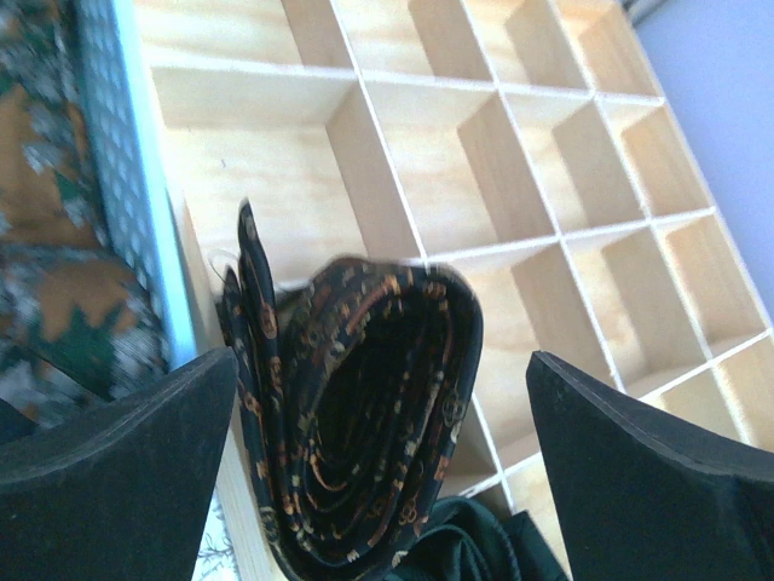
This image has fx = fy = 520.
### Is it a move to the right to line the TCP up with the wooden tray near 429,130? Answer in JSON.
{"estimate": true}

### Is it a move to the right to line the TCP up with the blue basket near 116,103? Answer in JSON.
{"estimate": false}

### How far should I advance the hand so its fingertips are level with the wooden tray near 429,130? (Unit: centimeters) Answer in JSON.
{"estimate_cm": 22.5}

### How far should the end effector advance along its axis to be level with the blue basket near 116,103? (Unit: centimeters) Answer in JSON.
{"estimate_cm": 9.3}

